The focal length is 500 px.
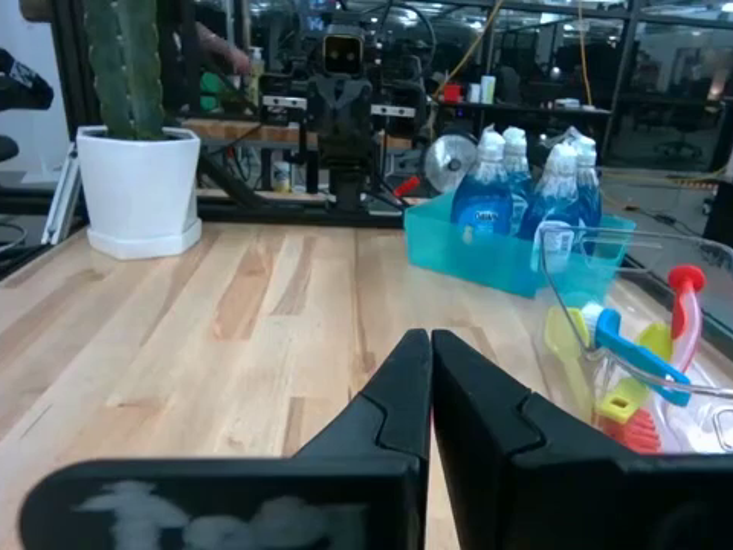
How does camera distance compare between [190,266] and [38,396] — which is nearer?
[38,396]

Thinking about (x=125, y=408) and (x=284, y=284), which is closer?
(x=125, y=408)

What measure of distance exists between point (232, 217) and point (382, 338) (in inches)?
15.37

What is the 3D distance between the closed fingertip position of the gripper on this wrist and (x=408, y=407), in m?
0.039

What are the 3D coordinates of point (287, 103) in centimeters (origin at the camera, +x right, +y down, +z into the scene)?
(-9.2, -20.2, 59.0)

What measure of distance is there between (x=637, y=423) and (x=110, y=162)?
552mm

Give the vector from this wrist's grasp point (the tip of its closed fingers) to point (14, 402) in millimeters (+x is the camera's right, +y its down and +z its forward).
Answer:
(-260, 70, 247)

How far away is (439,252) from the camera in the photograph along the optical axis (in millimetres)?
599

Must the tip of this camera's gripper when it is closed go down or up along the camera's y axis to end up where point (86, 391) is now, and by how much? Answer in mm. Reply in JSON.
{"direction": "down", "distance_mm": 66}

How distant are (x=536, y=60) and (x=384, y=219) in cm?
345.6

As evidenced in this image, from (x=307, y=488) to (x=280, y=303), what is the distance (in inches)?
19.18

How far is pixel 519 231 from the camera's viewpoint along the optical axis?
0.552m

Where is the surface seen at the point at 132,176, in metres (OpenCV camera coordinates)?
(-0.257, -0.108, 0.559)

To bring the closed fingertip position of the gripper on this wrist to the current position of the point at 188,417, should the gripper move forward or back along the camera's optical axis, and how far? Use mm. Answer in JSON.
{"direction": "forward", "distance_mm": 239}

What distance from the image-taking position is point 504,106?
146.93 inches

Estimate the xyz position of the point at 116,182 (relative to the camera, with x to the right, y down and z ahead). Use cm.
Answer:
(-27.4, -10.2, 56.1)

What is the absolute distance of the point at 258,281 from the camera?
1.836 ft

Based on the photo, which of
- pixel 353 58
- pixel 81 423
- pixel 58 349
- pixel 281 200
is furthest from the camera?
pixel 281 200

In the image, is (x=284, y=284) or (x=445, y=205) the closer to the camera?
(x=284, y=284)

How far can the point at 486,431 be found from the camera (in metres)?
0.067

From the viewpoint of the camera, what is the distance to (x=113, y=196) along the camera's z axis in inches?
22.42

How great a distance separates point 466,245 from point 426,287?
6.9 cm

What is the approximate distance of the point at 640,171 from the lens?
4.011m

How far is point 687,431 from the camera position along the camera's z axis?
0.336m

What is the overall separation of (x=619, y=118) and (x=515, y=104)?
0.924m

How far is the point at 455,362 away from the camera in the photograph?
0.287 feet

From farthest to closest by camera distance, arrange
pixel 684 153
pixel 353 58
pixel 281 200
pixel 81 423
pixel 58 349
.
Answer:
1. pixel 684 153
2. pixel 281 200
3. pixel 353 58
4. pixel 58 349
5. pixel 81 423
